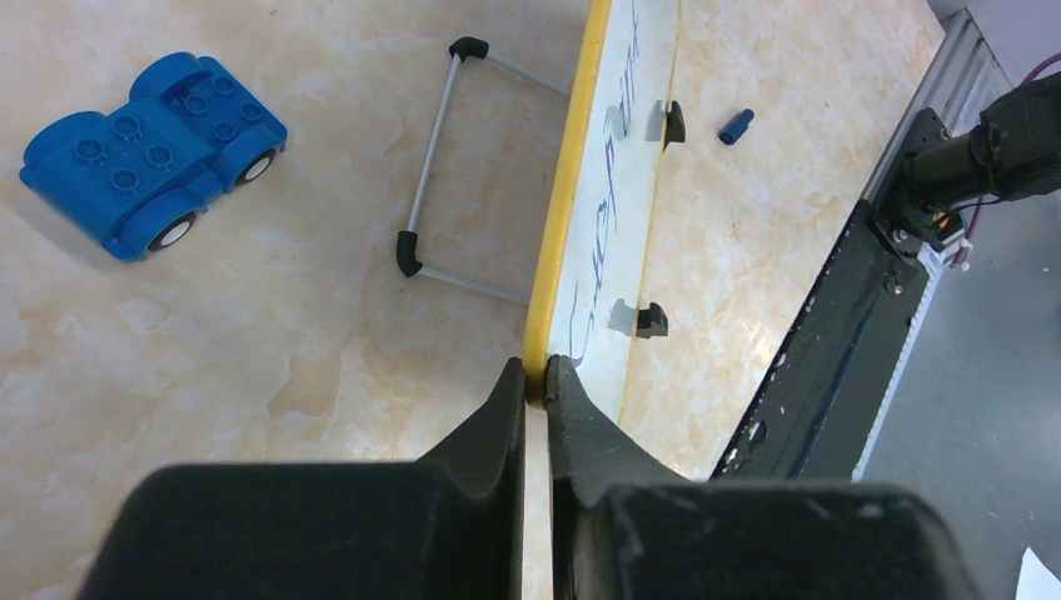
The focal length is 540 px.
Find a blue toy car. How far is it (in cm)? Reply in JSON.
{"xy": [130, 169], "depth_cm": 21.7}
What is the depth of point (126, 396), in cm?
23.6
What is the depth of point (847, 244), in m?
0.496
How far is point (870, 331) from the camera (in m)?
0.489
